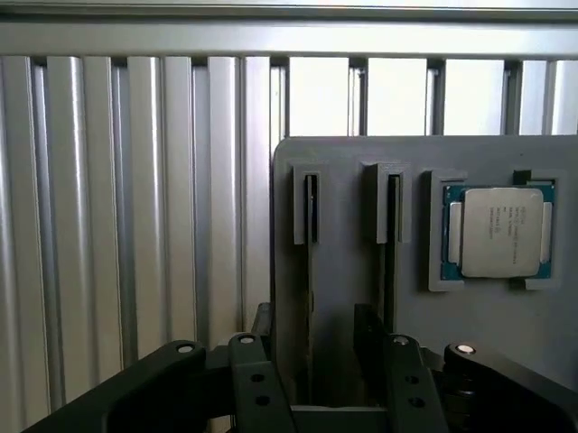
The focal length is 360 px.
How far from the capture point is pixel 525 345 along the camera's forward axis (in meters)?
0.18

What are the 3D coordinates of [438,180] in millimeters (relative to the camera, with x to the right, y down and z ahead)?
(71, -19, 166)

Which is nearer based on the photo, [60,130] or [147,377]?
[147,377]

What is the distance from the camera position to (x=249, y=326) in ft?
0.61

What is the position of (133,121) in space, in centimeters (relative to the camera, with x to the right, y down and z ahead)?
(-7.9, -5.0, 17.9)

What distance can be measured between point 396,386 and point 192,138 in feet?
0.49

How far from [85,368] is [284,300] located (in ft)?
0.37

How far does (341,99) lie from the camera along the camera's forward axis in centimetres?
18.0

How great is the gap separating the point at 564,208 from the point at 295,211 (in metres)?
0.13

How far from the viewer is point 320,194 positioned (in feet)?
0.51

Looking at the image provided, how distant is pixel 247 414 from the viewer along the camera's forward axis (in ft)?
0.23

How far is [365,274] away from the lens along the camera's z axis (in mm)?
180

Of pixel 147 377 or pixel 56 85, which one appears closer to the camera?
pixel 147 377

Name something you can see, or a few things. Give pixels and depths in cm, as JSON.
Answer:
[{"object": "CPU", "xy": [502, 230], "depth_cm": 16.5}, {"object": "ram", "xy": [310, 271], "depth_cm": 15.5}]

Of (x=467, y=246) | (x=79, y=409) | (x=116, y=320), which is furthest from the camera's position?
(x=116, y=320)

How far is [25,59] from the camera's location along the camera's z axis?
0.17 m

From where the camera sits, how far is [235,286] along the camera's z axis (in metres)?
0.19

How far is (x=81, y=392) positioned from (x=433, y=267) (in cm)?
19.3
